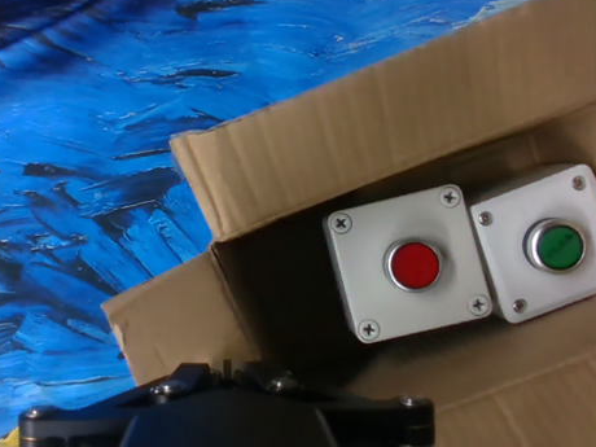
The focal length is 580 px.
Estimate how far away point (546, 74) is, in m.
0.254
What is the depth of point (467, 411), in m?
0.259
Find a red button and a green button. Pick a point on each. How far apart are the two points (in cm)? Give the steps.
Red button: pixel (416, 261), depth ~ 30.7 cm
Green button: pixel (560, 248), depth ~ 31.1 cm
Gap in the image plane ~ 7.7 cm
Depth gap = 31.1 - 30.7 = 0.4 cm
Total distance = sqrt(gap in the image plane**2 + depth gap**2) = sqrt(7.7**2 + 0.4**2) = 7.7 cm
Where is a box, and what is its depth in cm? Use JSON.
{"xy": [516, 96], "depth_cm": 25.7}
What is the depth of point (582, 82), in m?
0.259
